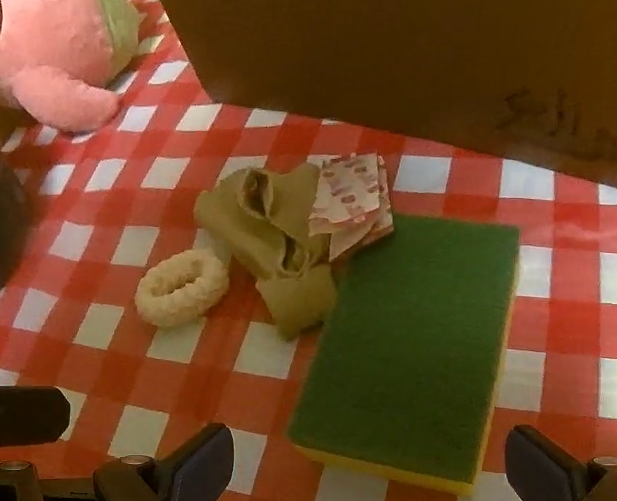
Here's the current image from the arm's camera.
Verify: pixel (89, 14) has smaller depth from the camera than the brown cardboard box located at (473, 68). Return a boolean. false
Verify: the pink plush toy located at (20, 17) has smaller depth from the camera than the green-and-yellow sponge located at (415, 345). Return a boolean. false
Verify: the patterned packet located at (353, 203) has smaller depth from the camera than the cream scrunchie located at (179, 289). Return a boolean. true
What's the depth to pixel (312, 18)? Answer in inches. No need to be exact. I'd estimate 10 inches.
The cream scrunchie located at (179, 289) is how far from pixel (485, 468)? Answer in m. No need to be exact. Straight line: 0.17 meters.
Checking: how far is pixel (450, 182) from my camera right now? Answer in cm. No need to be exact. About 28 centimeters.
